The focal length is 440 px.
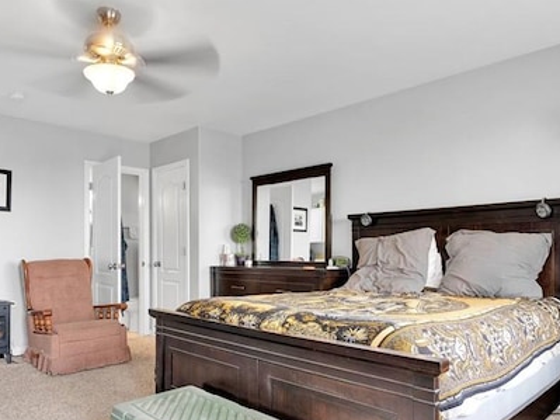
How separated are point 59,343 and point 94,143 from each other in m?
2.48

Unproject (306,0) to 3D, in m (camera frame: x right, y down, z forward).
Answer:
(0.13, -1.16, 2.62)

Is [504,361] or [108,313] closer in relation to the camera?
[504,361]

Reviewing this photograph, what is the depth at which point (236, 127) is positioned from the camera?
5.08 meters

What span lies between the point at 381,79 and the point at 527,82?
1000 millimetres

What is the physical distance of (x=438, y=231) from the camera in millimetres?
3775

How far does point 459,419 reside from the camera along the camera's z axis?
5.83ft

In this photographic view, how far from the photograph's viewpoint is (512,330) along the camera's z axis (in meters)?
2.35

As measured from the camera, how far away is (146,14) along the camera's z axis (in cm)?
259

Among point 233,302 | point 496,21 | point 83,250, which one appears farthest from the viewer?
point 83,250

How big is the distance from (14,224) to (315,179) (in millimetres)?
3140

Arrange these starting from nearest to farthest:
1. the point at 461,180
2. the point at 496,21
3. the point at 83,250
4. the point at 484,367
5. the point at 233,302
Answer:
the point at 484,367 → the point at 233,302 → the point at 496,21 → the point at 461,180 → the point at 83,250

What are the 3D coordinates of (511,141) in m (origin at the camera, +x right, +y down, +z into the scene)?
(1.65, -0.49, 3.56)

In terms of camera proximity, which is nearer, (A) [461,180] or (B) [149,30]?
(B) [149,30]

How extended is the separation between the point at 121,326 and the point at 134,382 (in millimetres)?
785

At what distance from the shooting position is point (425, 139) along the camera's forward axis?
3992 millimetres

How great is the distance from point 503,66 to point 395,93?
83 cm

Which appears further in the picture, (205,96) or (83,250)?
(83,250)

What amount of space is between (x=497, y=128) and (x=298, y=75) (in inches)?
60.5

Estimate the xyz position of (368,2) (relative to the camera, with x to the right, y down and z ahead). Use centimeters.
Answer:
(47, -116, 268)

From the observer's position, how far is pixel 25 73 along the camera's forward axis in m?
3.31

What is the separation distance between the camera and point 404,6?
2.76 meters

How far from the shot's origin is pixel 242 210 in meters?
5.35
